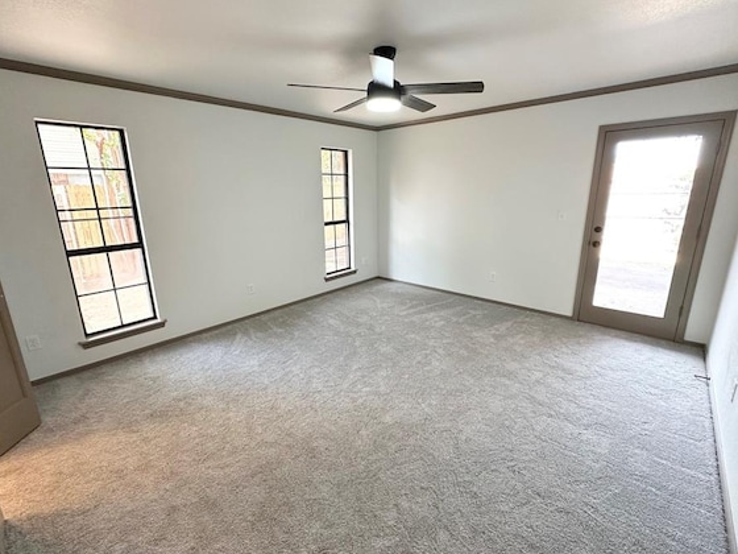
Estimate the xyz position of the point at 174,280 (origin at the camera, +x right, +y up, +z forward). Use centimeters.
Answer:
(-204, -3, 343)

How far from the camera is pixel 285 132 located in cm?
412

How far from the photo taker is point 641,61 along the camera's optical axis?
8.86 feet

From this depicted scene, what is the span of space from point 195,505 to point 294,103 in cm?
375

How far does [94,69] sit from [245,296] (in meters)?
2.51

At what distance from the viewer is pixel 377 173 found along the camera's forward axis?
18.1ft

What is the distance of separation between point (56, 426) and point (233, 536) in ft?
5.62

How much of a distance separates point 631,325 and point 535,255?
3.94 feet

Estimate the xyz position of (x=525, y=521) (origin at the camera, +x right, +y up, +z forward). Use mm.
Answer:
(745, -1170, 1646)

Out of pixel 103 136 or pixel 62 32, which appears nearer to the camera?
pixel 62 32

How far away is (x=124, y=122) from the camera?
9.47ft

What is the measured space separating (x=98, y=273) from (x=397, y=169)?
4.05m

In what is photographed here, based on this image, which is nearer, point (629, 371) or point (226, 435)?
point (226, 435)

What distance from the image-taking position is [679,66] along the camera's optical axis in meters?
2.84

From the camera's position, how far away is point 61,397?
8.44 feet

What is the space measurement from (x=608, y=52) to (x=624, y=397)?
2573mm

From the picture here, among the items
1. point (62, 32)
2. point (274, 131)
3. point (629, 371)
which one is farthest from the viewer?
point (274, 131)

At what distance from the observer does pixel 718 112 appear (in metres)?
2.94

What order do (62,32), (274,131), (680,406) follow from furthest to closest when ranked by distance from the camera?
(274,131) → (680,406) → (62,32)

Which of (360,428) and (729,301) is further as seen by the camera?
(729,301)

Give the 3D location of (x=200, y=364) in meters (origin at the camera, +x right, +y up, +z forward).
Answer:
(-1.57, -0.81, 3.07)

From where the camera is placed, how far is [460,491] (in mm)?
1807

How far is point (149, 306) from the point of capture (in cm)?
339
